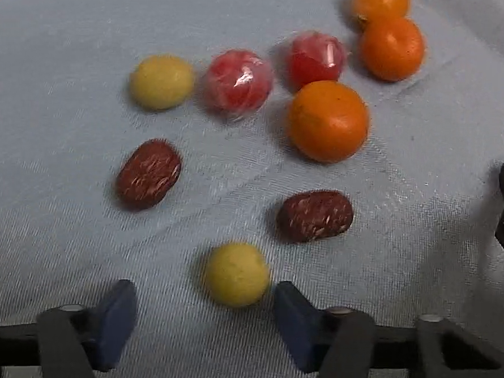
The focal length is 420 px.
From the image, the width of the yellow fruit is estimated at 0.026 m.
